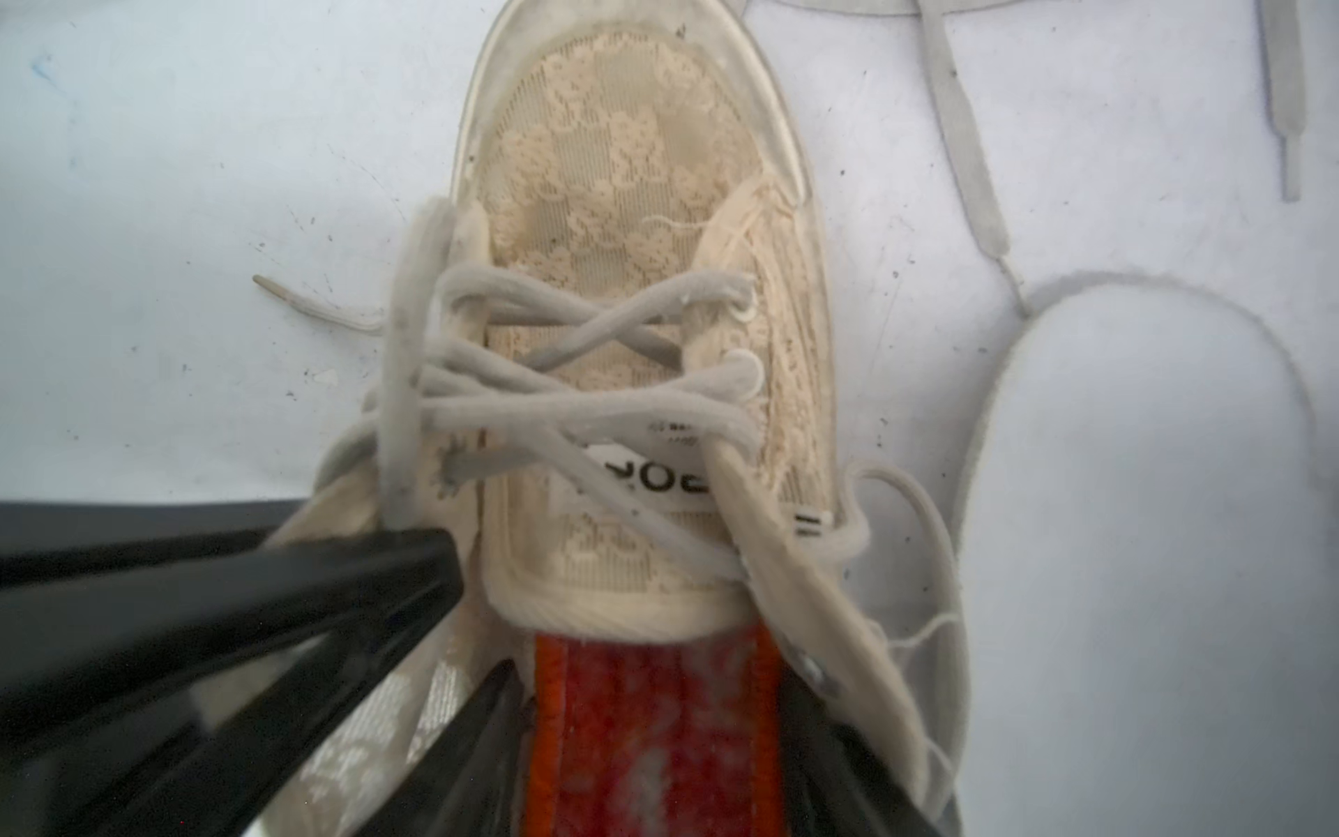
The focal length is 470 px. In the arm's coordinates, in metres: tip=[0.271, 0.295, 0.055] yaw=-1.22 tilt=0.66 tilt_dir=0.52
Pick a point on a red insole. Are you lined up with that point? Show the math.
Red insole: pixel (652, 741)
Where the gripper would land if lowered straight down: (654, 684)
Offset right in the image: about 0.000 m
Offset up in the image: about -0.009 m
Image right, in the arm's axes = (cos(yaw), sin(yaw)) = (cos(-1.22), sin(-1.22)) = (0.344, -0.939)
Image up, in the arm's axes = (-sin(yaw), cos(yaw)) = (0.939, 0.344)
Move = offset right * image right + offset up * image up = 0.000 * (0.344, -0.939) + (-0.009) * (0.939, 0.344) = (-0.008, -0.003) m
New position = tip + move = (0.271, 0.295) + (-0.008, -0.003) = (0.263, 0.292) m
Length of the move = sqrt((-0.008)^2 + (-0.003)^2) = 0.009 m
Lined up (within 0.02 m)? 0.009 < 0.02, so yes
